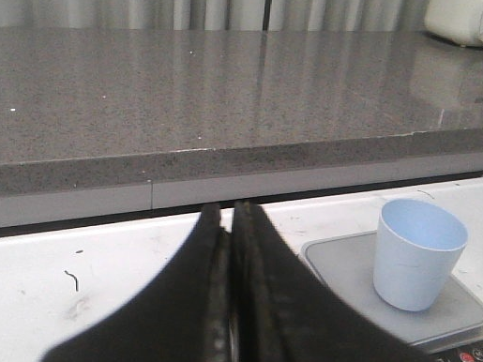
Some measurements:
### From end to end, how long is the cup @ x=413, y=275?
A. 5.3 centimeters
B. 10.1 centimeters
B.

